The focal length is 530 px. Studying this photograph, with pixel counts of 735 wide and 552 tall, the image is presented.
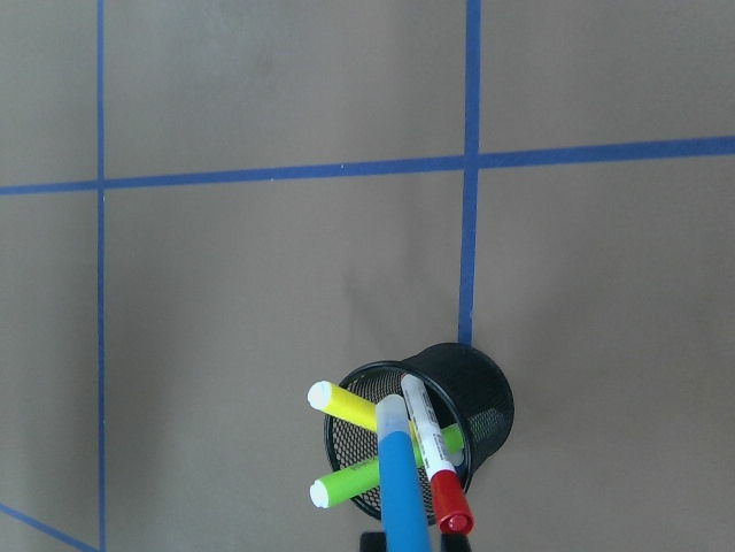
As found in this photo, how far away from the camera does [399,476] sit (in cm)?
19.8

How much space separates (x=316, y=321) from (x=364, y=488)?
0.16 m

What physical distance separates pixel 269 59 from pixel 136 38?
0.17 metres

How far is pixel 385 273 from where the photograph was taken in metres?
0.40

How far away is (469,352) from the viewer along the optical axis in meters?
0.35

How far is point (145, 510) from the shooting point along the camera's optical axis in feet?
1.77

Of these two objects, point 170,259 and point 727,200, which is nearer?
point 727,200

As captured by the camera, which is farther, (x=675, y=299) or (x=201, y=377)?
(x=201, y=377)

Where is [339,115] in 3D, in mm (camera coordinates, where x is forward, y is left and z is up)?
(410, 22, 122)

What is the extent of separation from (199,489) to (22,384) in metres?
0.31

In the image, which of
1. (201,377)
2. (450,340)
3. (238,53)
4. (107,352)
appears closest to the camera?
(450,340)

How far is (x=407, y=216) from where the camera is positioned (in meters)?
0.39

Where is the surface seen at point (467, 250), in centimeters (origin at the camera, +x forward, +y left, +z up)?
(36.3, -6.9, 1.6)

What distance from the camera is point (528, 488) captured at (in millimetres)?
349

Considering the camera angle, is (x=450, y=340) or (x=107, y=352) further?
(x=107, y=352)

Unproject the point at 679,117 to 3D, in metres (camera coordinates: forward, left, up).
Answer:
(0.300, -0.177, 0.089)

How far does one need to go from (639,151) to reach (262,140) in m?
0.29

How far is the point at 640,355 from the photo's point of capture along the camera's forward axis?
314 millimetres

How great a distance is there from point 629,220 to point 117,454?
0.54 meters

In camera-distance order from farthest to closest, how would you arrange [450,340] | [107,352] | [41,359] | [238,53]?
[41,359] > [107,352] > [238,53] > [450,340]

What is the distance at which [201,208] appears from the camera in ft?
1.59

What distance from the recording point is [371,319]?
40.3cm

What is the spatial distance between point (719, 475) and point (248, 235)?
1.222ft
